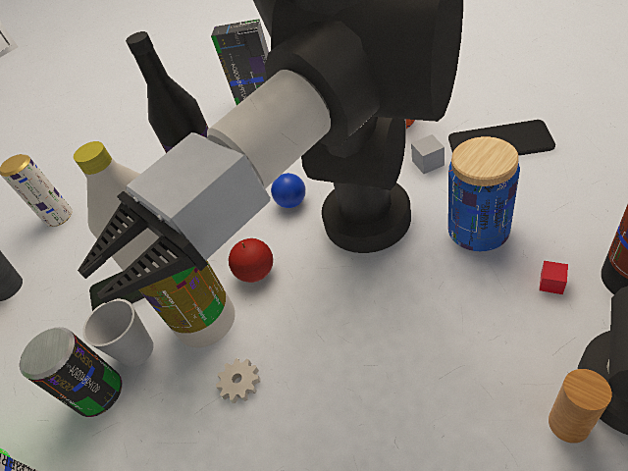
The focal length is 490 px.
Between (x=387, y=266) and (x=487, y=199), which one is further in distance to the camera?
(x=387, y=266)

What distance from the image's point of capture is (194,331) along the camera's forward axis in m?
0.64

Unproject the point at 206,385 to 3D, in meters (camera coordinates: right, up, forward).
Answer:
(-0.138, -0.192, 0.632)

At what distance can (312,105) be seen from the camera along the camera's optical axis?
0.31 metres

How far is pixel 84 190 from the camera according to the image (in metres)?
0.95

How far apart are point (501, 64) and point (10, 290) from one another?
3.172ft

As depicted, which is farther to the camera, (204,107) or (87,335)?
(204,107)

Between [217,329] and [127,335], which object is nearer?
[127,335]

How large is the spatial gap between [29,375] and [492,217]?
1.886ft

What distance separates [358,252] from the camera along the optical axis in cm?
71.7

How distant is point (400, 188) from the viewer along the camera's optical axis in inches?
29.20

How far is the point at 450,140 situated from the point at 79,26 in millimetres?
1256

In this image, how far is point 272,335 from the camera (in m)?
0.66

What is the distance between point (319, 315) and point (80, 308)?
0.38 m

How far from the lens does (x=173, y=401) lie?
626mm

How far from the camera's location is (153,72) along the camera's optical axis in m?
0.66

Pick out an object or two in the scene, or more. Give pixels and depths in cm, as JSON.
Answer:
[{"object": "gear", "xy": [242, 385], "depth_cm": 61.0}, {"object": "can", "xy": [35, 189], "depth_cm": 83.6}, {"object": "cube", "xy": [553, 277], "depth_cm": 60.4}, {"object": "cup", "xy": [112, 327], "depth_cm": 67.2}]

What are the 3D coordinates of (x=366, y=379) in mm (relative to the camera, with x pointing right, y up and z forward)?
(63, -174, 595)
